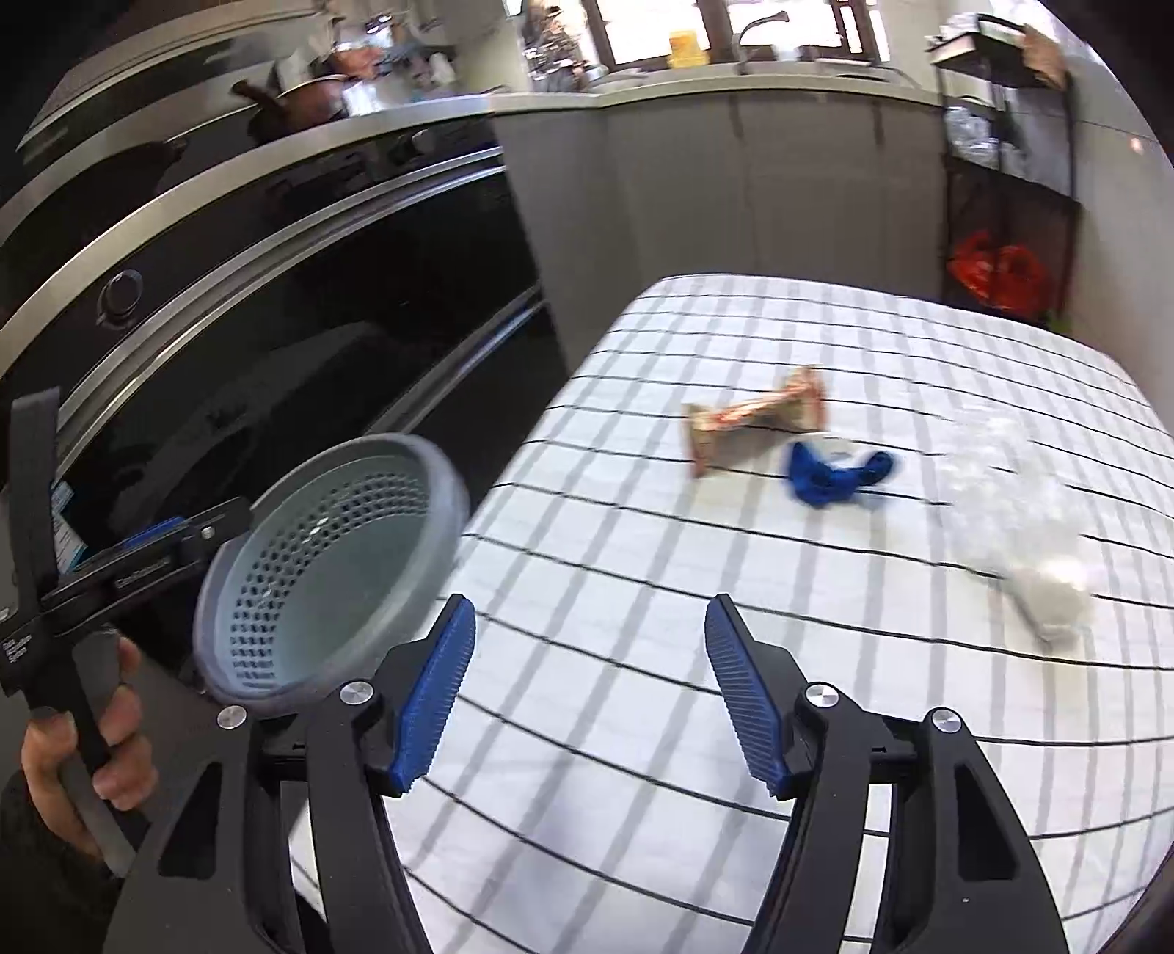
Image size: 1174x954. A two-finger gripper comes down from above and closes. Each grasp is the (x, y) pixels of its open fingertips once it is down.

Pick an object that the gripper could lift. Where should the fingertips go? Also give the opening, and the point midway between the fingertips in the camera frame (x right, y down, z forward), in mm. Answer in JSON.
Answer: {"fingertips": [[672, 431], [764, 462]], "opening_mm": 69, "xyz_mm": [81, -36, 280]}

